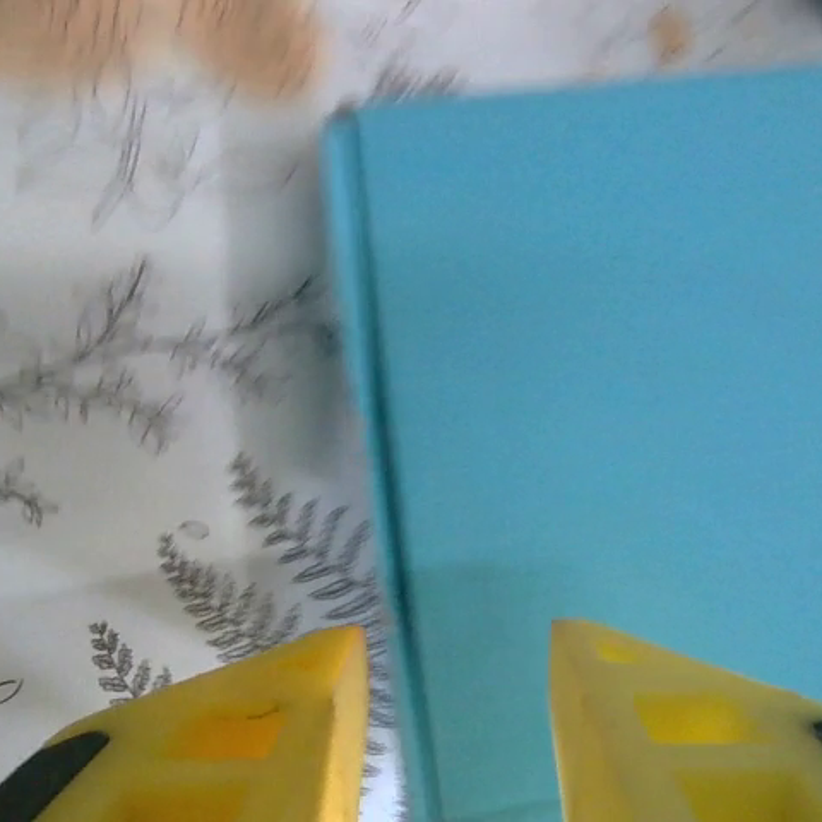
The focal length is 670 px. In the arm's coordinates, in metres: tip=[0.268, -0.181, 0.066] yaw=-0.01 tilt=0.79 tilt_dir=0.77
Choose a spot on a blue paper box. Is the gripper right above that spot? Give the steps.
Blue paper box: at (682, 343)
Going straight down, the gripper lands at: (306, 596)
Gap right in the picture ≈ 0.041 m
Gap up in the picture ≈ 0.046 m
Picture right, in the arm's axes = (cos(yaw), sin(yaw)) = (cos(-0.01), sin(-0.01)) = (1.000, -0.010)
Picture up, in the arm's axes = (-sin(yaw), cos(yaw)) = (0.010, 1.000)
Move = gap right * picture right + gap up * picture up = 0.041 * (1.000, -0.010) + 0.046 * (0.010, 1.000) = (0.041, 0.046) m
New position = tip + move = (0.268, -0.181) + (0.041, 0.046) = (0.309, -0.135) m
Length of the move = sqrt(0.041^2 + 0.046^2) = 0.062 m
Lined up (within 0.02 m)? 0.062 >= 0.02, so no
